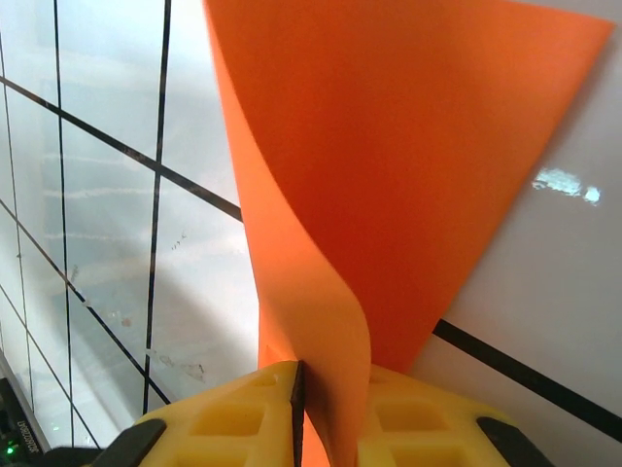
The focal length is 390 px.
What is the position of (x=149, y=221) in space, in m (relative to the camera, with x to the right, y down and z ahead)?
(-0.064, -0.006, 0.152)

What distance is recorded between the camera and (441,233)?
7.2cm

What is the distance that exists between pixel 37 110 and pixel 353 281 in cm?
23.1

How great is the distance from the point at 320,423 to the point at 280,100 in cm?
7.0

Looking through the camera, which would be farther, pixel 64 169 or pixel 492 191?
pixel 64 169

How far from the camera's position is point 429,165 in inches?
2.80

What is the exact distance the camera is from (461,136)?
0.219 ft

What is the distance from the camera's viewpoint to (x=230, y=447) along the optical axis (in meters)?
0.058

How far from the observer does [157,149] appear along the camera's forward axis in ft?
0.457

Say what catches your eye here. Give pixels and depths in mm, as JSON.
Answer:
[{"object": "paper", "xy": [389, 146], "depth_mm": 75}]

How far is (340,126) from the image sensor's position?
8.0 cm

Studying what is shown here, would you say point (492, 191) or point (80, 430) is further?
point (80, 430)

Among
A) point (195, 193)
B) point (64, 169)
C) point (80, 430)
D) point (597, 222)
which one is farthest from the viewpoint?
point (80, 430)

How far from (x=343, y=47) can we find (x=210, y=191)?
65 mm

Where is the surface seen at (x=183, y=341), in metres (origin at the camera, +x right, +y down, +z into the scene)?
(-0.050, 0.041, 0.150)

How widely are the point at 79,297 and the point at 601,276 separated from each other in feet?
0.810

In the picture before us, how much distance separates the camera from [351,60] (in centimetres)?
7.6

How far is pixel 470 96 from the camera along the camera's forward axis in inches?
2.54
